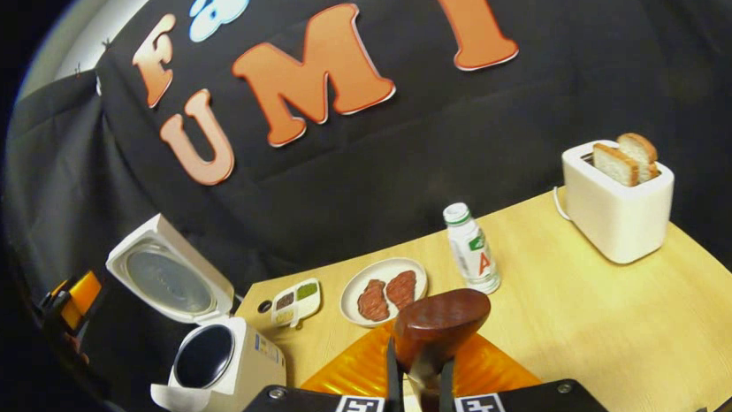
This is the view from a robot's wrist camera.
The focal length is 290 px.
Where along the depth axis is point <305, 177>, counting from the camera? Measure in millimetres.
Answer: ~783 millimetres
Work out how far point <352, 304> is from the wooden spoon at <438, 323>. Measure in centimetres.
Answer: ~54.4 centimetres
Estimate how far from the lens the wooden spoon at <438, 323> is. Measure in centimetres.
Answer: ~8.6 centimetres
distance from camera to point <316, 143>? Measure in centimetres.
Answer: ~72.4 centimetres
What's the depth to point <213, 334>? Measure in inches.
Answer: ~17.5 inches
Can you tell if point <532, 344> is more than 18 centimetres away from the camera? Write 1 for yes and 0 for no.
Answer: 1
